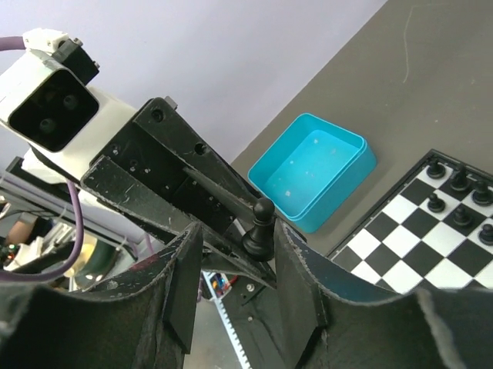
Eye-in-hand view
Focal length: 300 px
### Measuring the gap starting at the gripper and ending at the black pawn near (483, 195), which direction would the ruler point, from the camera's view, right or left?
right

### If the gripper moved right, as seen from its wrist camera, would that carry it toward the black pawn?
yes

